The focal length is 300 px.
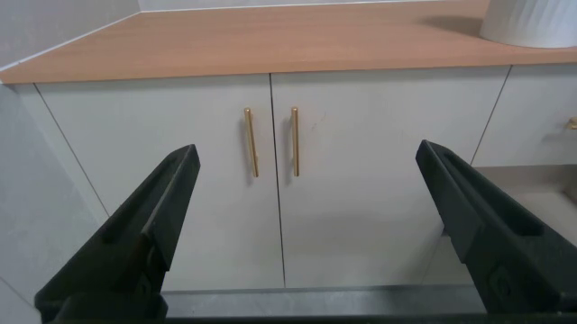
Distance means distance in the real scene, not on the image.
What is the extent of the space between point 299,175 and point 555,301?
54.5cm

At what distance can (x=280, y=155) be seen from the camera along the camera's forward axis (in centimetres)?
57.0

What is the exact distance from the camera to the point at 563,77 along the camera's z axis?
1.594 ft

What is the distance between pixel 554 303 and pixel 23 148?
0.678 meters

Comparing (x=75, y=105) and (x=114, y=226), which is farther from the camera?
(x=75, y=105)

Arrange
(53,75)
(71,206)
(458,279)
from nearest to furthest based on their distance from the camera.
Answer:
(53,75) < (71,206) < (458,279)

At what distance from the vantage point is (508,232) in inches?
3.00

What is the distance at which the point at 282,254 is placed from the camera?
77.2 cm

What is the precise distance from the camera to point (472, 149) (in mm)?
574

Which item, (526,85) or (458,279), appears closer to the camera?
(526,85)

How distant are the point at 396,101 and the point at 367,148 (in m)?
0.103

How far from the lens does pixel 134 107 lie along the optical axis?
1.631 ft

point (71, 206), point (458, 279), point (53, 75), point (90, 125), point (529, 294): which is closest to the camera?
point (529, 294)

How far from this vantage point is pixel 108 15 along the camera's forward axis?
28.60 inches

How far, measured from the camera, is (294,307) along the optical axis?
3.019 feet

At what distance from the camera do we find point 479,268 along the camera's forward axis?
0.284ft

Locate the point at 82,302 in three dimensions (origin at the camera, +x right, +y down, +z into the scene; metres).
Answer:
(-0.043, 0.029, 0.061)

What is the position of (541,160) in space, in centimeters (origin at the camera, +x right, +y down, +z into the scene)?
(51.5, -1.1, 59.3)

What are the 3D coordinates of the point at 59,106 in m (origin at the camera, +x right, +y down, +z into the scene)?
(-0.388, -0.101, 0.493)

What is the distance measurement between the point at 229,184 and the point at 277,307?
0.515 metres

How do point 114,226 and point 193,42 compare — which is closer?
point 114,226

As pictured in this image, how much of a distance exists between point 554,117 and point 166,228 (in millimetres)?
692

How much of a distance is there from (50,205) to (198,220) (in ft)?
0.921
